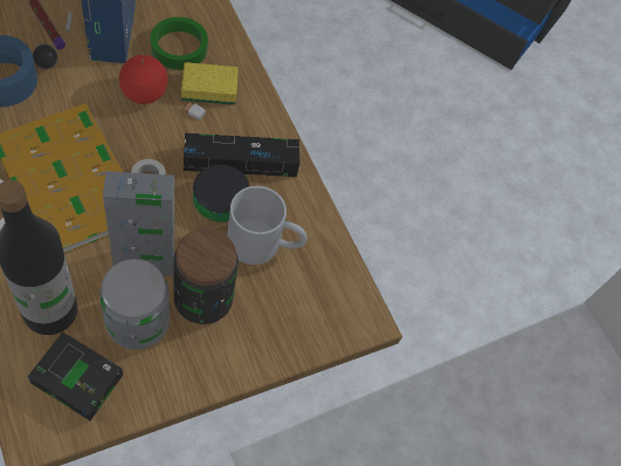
As for the ball at x=45, y=56 and the box at x=76, y=376, the farther away is the ball.
The camera sees the mug at x=260, y=217 at a depth of one hundred seventeen centimetres.
The camera sees point x=11, y=100 at a depth of one hundred twenty-one centimetres.
The distance between the camera and the bottle at x=34, y=264 comes out to eighty-eight centimetres.
Of point x=70, y=141 and point x=149, y=315, the shallower in depth is point x=149, y=315.
